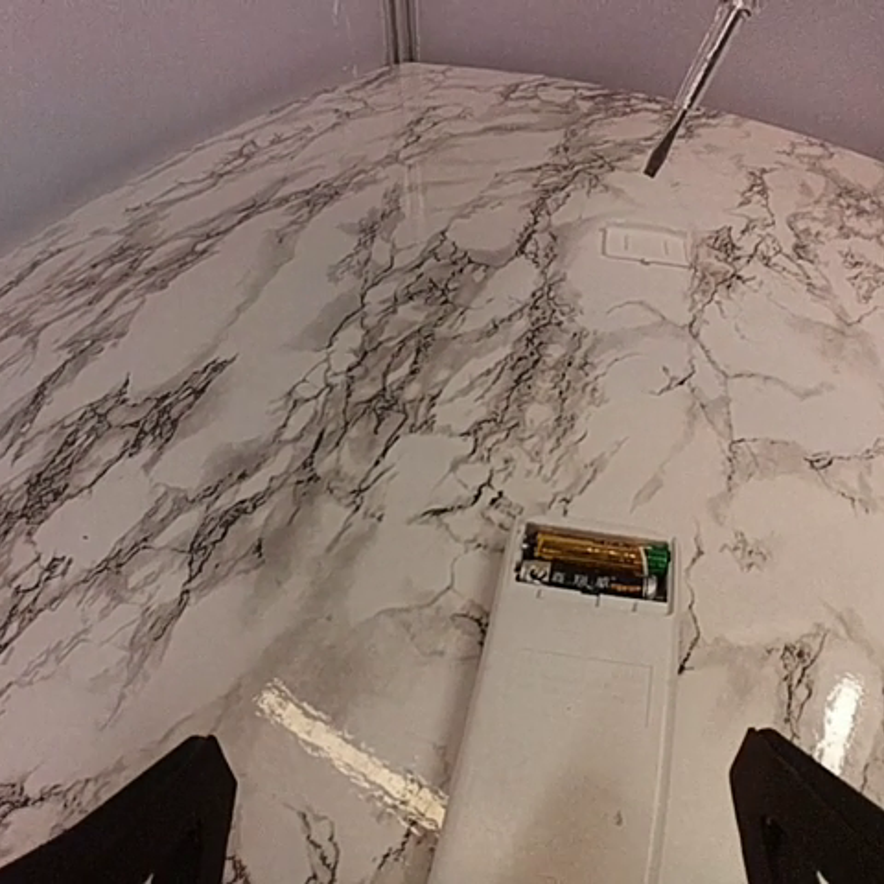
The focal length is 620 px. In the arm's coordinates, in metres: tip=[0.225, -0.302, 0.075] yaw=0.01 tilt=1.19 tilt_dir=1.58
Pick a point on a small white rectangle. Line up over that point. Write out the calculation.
Small white rectangle: at (641, 244)
Where the gripper would land: (484, 828)
Offset right in the picture ~ 0.097 m
Offset up in the picture ~ 0.297 m
Picture right, in the arm's axes = (cos(yaw), sin(yaw)) = (cos(0.01), sin(0.01)) = (1.000, 0.010)
Picture up, in the arm's axes = (-sin(yaw), cos(yaw)) = (-0.010, 1.000)
Move = offset right * picture right + offset up * picture up = 0.097 * (1.000, 0.010) + 0.297 * (-0.010, 1.000) = (0.094, 0.298) m
Target = tip + move = (0.225, -0.302) + (0.094, 0.298) = (0.319, -0.004) m
Length of the move = sqrt(0.094**2 + 0.298**2) = 0.312 m
Lined up before moving (within 0.02 m)? 0.312 >= 0.02, so no
